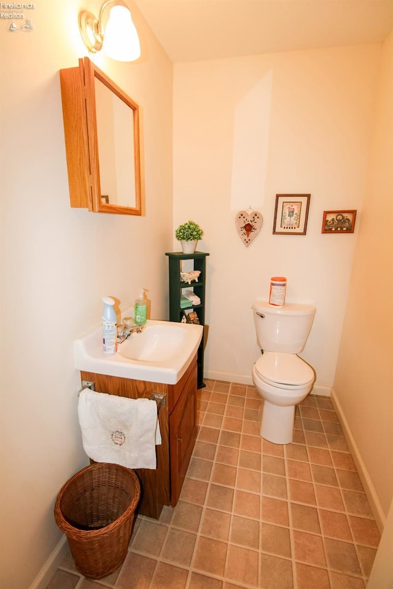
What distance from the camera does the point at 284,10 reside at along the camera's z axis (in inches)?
58.1

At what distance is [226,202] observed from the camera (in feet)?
6.96

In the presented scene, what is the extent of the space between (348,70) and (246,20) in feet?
2.50

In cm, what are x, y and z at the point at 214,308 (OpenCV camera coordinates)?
(16, 13, 237)

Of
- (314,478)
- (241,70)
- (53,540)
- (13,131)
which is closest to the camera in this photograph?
(13,131)

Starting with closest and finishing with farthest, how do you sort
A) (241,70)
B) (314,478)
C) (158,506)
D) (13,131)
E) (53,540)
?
(13,131) < (53,540) < (158,506) < (314,478) < (241,70)

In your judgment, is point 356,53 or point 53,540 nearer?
point 53,540

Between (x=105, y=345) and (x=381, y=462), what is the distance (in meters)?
1.51

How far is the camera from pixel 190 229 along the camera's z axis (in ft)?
6.61

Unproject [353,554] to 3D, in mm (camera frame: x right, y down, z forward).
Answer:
(710, 1180, 1194)

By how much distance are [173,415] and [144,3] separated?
215cm

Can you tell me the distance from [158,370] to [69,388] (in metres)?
0.41

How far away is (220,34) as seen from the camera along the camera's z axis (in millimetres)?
1666

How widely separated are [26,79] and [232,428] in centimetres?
214

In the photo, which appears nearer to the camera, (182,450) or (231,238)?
(182,450)

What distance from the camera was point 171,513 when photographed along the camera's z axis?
1359 mm

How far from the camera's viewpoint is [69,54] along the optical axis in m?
0.98

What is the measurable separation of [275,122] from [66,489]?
2496mm

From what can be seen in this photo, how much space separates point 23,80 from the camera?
81cm

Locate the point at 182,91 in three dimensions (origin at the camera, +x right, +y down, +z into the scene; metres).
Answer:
(-0.11, -1.56, 2.03)

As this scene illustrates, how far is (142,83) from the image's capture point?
1571 mm

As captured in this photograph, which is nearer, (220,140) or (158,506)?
(158,506)

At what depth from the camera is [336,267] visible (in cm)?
205
